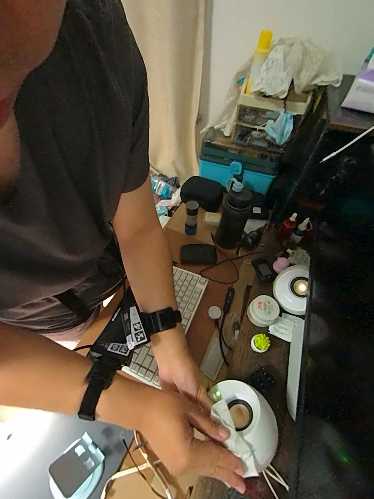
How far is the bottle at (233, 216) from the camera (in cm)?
66.0
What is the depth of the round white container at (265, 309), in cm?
48.0
